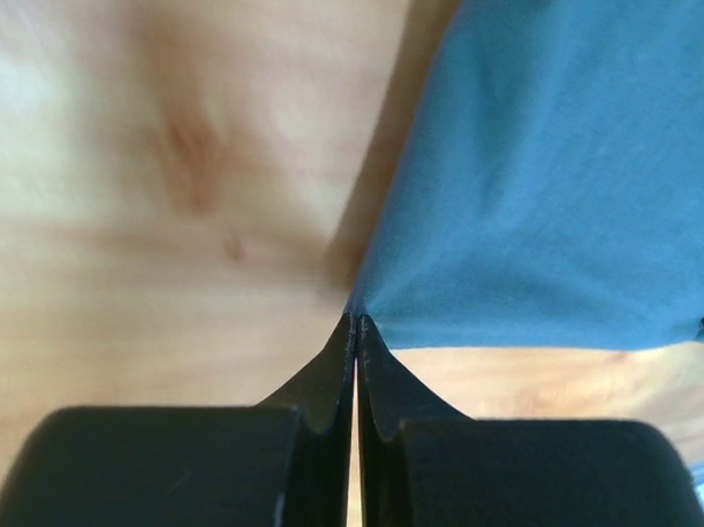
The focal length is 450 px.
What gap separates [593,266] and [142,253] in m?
0.177

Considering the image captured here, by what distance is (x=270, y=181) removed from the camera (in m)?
0.127

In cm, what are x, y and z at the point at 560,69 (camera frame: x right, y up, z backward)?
(6.2, 5.8, -13.2)

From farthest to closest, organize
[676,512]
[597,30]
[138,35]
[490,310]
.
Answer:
[490,310] > [597,30] > [138,35] > [676,512]

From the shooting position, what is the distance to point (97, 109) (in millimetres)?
101

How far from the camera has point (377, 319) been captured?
0.541 feet

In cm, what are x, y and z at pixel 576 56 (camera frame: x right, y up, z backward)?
(6.7, 6.2, -13.2)

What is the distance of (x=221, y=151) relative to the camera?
0.117m

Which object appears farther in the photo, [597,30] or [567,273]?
[567,273]

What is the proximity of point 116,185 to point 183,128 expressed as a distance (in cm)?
2.2

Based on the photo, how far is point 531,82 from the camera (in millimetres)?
130

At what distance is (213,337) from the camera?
0.152 m

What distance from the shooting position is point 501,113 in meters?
0.135

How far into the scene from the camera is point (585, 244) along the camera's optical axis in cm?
18.3

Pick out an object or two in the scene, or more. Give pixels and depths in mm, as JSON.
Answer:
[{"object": "shirt", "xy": [536, 181], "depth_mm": 155}]

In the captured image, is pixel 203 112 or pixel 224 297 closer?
pixel 203 112

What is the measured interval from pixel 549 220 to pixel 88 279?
0.508 feet

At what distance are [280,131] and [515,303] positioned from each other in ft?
0.399
